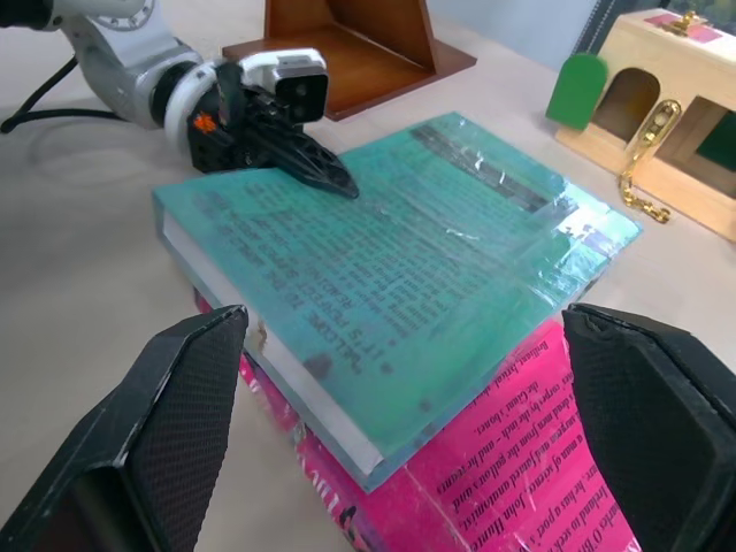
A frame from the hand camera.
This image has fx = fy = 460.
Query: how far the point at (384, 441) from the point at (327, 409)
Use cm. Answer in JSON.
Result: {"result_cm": 2.4}
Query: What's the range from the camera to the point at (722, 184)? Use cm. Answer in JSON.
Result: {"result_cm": 43.0}
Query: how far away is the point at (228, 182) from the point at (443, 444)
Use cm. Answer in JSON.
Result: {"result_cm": 17.0}
